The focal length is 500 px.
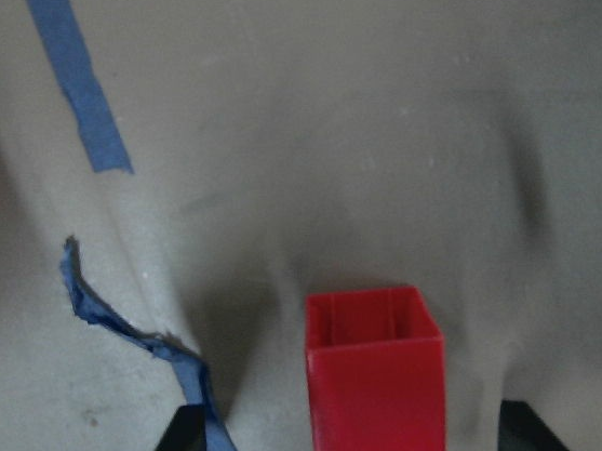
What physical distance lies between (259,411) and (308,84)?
3.74 inches

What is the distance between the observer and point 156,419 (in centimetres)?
15.2

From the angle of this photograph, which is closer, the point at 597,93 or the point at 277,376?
the point at 597,93

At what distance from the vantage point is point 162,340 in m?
0.14

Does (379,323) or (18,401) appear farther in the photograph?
(18,401)

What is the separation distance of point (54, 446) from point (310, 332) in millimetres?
95

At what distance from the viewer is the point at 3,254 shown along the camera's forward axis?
140mm

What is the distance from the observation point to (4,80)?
0.13 m

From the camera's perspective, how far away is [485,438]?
0.495 feet

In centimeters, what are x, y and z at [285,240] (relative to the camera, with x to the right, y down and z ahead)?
(-0.4, 0.4, 13.8)

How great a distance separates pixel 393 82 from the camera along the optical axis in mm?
127

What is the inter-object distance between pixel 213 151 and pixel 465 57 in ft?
0.22

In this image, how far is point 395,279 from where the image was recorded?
139 mm

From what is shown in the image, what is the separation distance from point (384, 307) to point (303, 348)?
2.9 cm

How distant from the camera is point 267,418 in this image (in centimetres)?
15.1

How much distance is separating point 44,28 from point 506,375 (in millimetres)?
156

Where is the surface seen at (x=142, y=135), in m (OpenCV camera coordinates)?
(-0.041, -0.023, 0.132)

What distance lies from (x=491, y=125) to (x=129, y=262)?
4.08 inches

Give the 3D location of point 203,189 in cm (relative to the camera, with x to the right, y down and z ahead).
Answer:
(-2.6, -0.9, 13.5)

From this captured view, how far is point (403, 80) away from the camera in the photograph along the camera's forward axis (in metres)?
0.13

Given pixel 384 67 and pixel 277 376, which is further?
pixel 277 376
